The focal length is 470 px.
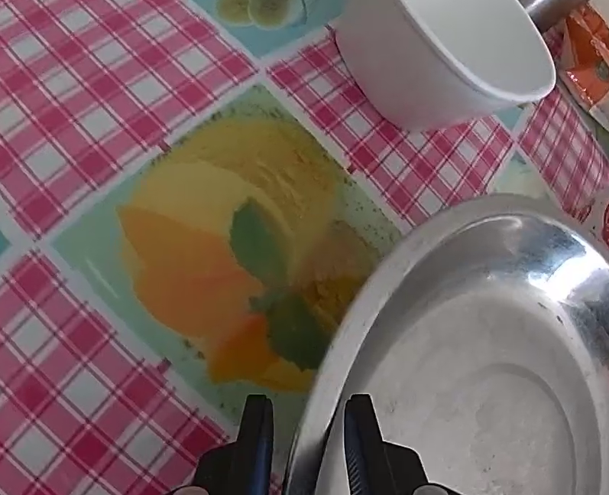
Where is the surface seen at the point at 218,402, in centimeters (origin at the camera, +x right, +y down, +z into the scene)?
(-3.0, 5.3, 15.4)

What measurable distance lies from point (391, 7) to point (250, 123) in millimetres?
79

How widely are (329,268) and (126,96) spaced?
0.109 metres

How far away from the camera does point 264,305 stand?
0.567 ft

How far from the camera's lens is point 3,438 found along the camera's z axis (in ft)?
0.381

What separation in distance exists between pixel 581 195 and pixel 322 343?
0.820 feet

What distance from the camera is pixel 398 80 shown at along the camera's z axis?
0.673ft

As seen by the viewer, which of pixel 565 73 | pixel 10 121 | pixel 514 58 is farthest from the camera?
pixel 565 73

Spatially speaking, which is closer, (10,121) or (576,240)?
(10,121)

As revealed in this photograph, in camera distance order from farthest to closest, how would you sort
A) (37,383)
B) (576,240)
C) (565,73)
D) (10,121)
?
(565,73) > (576,240) > (10,121) > (37,383)

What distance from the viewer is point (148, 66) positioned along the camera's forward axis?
0.182m

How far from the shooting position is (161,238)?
0.163 meters

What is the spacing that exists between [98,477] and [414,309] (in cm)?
11.9

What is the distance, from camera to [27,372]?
0.128 metres

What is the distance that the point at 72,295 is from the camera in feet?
0.468

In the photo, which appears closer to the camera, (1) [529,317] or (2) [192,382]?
(2) [192,382]

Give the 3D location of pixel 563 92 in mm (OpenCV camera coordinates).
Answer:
(225, -140, 350)

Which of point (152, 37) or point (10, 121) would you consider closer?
point (10, 121)

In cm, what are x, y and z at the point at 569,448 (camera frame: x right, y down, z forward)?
(12.8, 9.3, 18.4)

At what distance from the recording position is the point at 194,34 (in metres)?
0.197

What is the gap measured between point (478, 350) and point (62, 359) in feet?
0.496

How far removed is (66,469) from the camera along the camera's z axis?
0.123 metres

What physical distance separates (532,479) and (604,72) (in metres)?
0.338
